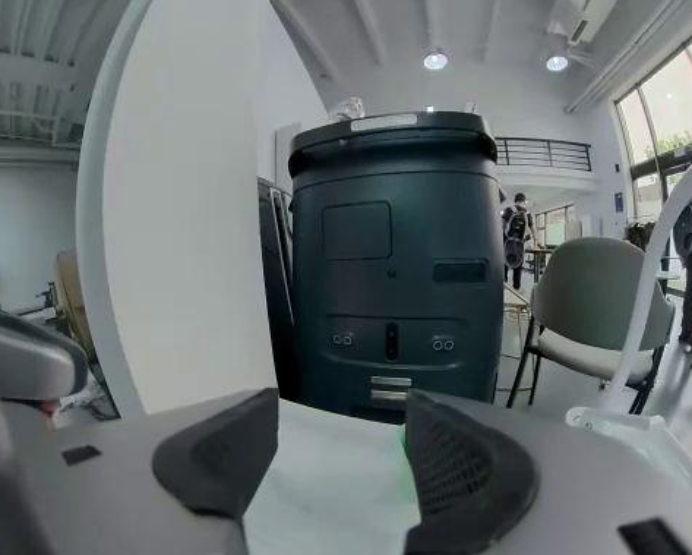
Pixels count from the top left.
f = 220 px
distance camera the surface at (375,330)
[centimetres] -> 49.3 centimetres
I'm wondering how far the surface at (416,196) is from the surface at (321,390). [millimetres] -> 532 millimetres
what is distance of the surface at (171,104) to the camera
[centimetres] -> 18.3 centimetres
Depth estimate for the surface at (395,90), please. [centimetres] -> 440.4 centimetres
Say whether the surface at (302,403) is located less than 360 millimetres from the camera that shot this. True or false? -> false
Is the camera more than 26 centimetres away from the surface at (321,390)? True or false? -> true
